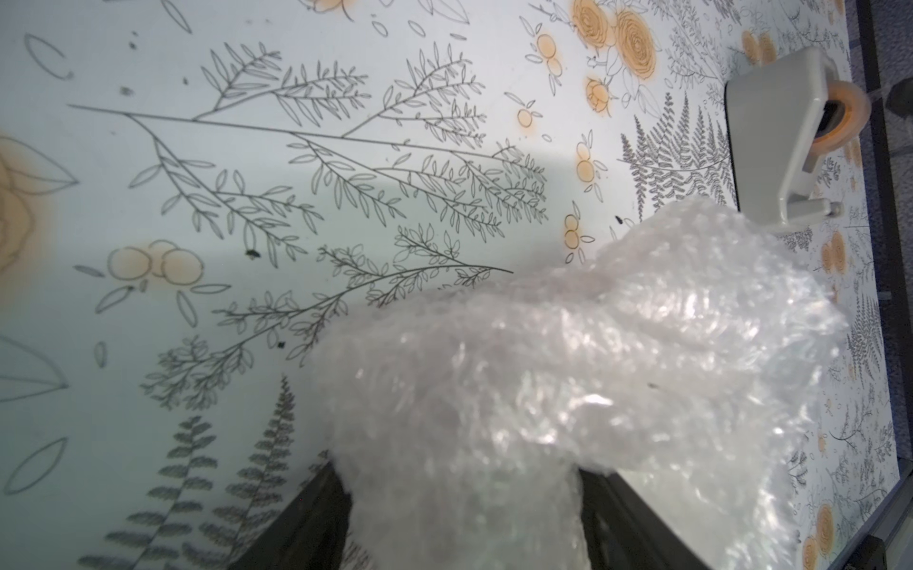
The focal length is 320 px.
From the hand's current position, the cloth located at <197, 197> is to the left.
The approach depth from the fingertips to the cloth located at <197, 197> is about 27 millimeters.
The TCP, moving up or down in the tool frame to center on the cloth located at <197, 197>, needs to go 68 millimeters up.
